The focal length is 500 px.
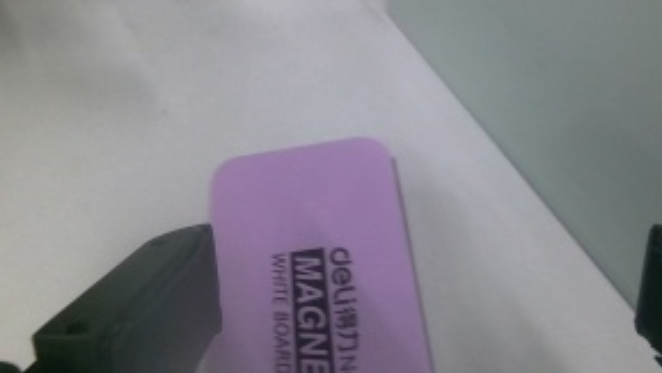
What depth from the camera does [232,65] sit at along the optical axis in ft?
0.67

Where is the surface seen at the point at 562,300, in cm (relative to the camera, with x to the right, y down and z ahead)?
(6.6, 3.2, 13.3)

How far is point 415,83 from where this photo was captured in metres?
0.18

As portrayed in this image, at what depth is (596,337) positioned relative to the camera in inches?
4.98

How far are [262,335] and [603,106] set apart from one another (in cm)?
10.4

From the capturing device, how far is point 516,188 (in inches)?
6.09

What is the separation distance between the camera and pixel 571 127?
13.7 cm

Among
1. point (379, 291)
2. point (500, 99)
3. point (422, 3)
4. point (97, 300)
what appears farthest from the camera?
point (422, 3)

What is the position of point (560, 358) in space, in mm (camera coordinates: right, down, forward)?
(61, 46, 125)

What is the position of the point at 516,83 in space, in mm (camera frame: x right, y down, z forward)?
(58, -32, 152)

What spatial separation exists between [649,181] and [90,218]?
17.0cm

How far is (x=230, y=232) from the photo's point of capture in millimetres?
129

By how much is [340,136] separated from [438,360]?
0.08 meters

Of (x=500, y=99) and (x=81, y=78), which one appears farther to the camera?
(x=81, y=78)

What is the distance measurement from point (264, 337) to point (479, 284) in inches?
2.53

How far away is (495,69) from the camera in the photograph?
159 millimetres

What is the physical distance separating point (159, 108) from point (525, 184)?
0.449ft

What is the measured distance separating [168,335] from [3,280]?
11.9cm

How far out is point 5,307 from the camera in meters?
0.16

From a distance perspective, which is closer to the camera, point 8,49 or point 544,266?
point 544,266

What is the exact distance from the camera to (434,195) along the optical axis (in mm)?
158

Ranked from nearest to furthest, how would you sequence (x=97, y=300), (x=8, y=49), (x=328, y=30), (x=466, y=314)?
(x=97, y=300) < (x=466, y=314) < (x=328, y=30) < (x=8, y=49)

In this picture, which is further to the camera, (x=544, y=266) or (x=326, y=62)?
(x=326, y=62)
